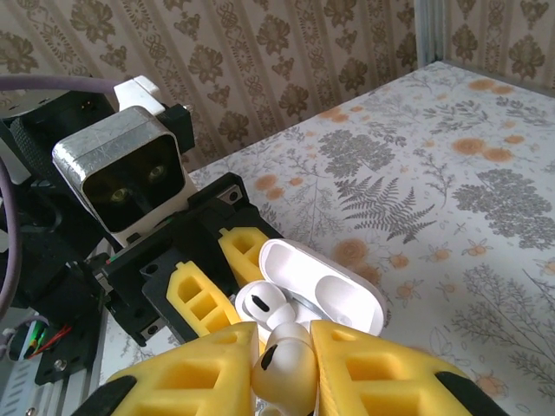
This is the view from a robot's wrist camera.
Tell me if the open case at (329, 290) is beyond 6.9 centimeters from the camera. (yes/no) yes
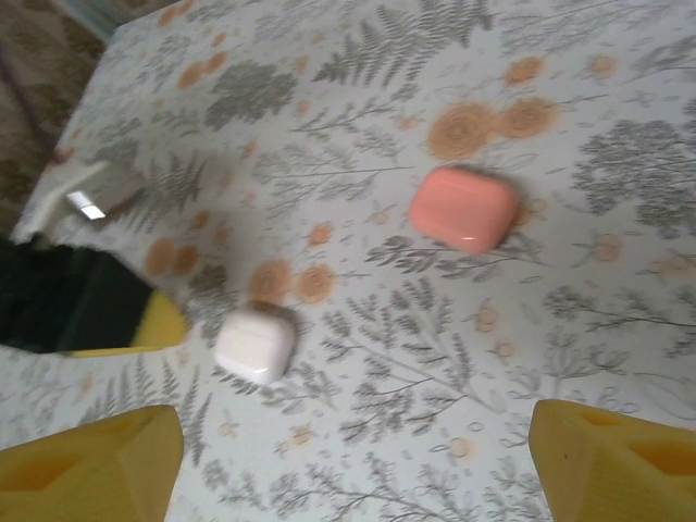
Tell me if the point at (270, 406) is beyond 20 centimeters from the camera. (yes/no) yes
